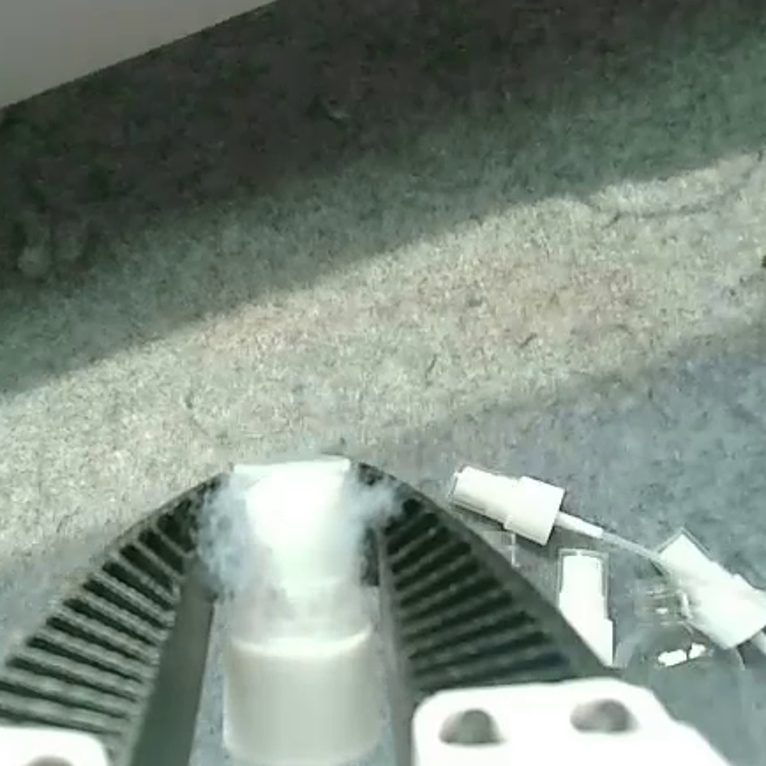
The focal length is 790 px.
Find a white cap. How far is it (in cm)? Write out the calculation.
Pixel: (731, 611)
Edges: (690, 613), (726, 571)
Size in pixels = sqrt((726 - 690)^2 + (613 - 571)^2) = 55 px
Physical size: about 2.0 cm
Distance from the camera = focal length * physical size / size in pixels = 790 * 2.0 / 55 = 28.7 cm
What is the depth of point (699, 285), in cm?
33.5
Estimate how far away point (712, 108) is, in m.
0.358
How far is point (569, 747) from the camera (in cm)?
7.1
